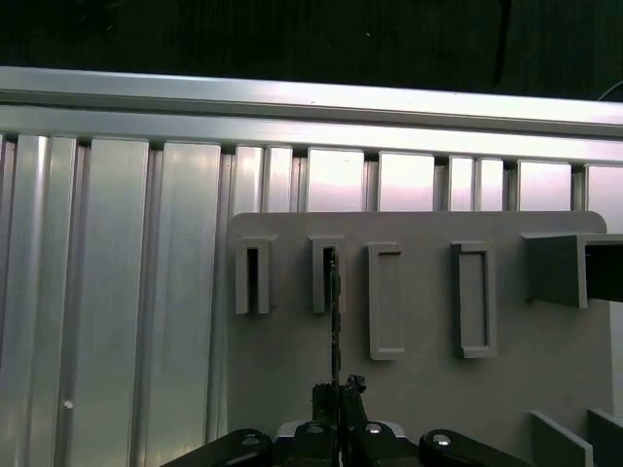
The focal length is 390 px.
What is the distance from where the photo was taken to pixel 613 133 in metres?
0.220

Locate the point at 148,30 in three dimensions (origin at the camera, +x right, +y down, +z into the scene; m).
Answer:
(-0.433, -0.557, 1.021)

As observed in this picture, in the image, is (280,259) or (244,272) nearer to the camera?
(244,272)

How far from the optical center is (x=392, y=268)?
0.197m

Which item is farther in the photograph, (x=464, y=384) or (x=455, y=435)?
(x=464, y=384)

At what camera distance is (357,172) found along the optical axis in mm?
213

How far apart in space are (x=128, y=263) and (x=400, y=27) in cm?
108.7

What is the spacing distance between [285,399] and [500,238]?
144mm

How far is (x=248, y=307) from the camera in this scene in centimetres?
18.7

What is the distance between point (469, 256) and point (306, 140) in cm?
10.7

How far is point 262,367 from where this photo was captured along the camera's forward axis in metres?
0.202

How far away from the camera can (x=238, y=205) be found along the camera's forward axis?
21.0 cm

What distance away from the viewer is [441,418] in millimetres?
204

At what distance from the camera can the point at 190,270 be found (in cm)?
20.8

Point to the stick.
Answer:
(334, 306)

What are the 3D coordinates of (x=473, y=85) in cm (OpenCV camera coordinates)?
(44.9, -42.2, 105.1)

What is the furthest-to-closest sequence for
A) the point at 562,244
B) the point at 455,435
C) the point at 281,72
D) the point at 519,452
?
the point at 281,72 > the point at 519,452 > the point at 562,244 > the point at 455,435

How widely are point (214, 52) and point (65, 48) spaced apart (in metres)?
0.398

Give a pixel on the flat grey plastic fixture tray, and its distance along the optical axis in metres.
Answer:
[429, 408], 0.204 metres
